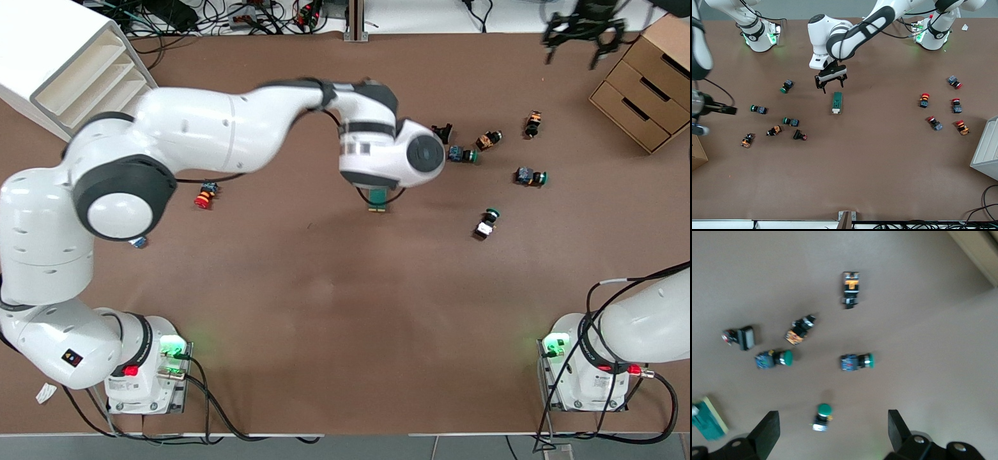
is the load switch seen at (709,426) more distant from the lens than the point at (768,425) yes
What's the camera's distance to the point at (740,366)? 0.458 meters
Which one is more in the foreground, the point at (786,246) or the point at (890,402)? the point at (786,246)
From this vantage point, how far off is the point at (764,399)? 0.501 meters
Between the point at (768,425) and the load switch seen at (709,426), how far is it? 0.489 meters
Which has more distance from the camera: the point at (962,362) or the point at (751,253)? the point at (962,362)
